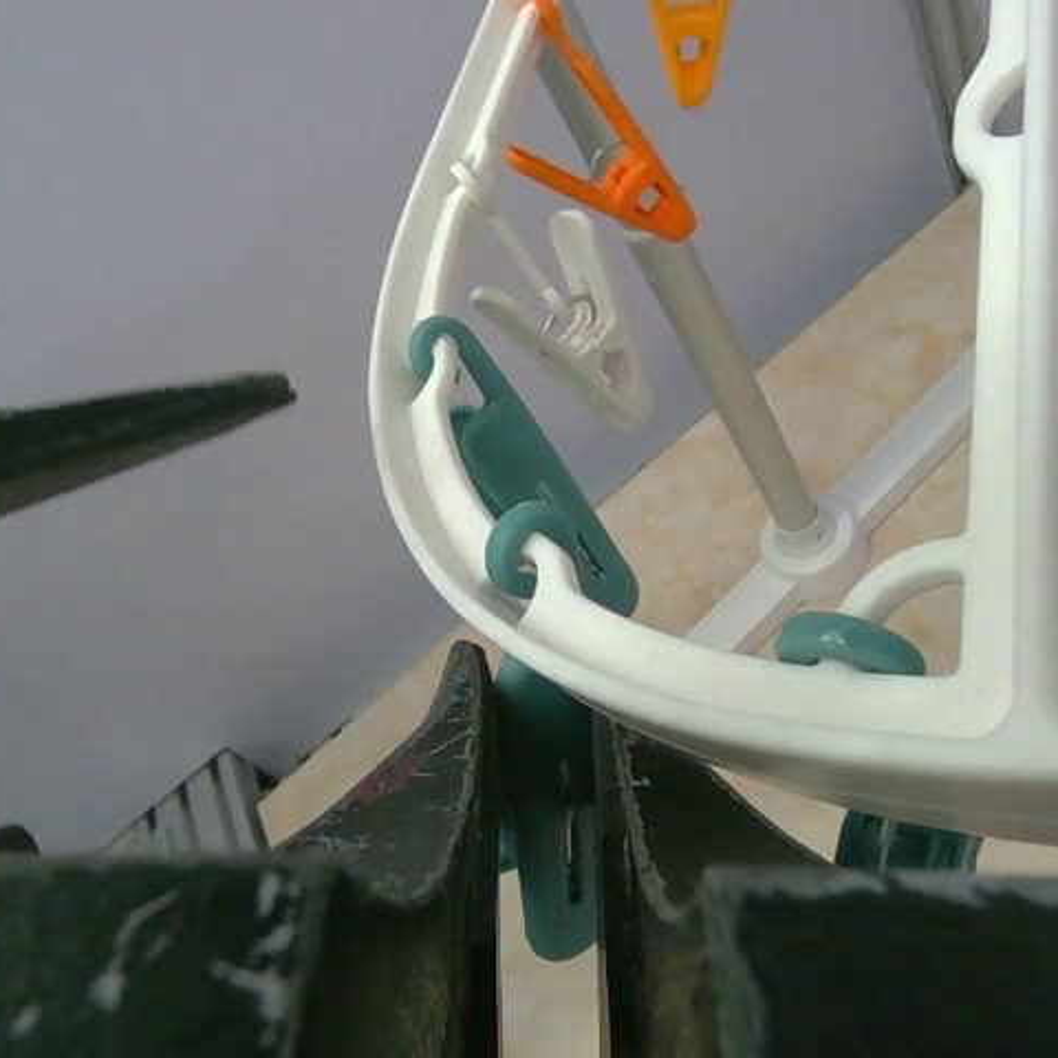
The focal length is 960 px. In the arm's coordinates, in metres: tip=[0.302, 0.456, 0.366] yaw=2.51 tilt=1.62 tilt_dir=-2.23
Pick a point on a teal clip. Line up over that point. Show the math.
Teal clip: at (929, 849)
Going straight down, the gripper lands at: (563, 666)
Error right in the image ≈ 0.047 m
Error up in the image ≈ -0.042 m
Image right, in the arm's axes = (cos(yaw), sin(yaw)) = (cos(2.51), sin(2.51)) = (-0.807, 0.590)
Image up, in the arm's axes = (-sin(yaw), cos(yaw)) = (-0.590, -0.807)
Move = error right × image right + error up × image up = 0.047 × (-0.807, 0.590) + (-0.042) × (-0.590, -0.807) = (-0.013, 0.062) m
Goal = tip + move = (0.302, 0.456) + (-0.013, 0.062) = (0.289, 0.518) m
Length of the move = √((-0.013)² + 0.062²) = 0.063 m
Lined up before the move (within 0.02 m)? 0.063 ≥ 0.02, so no
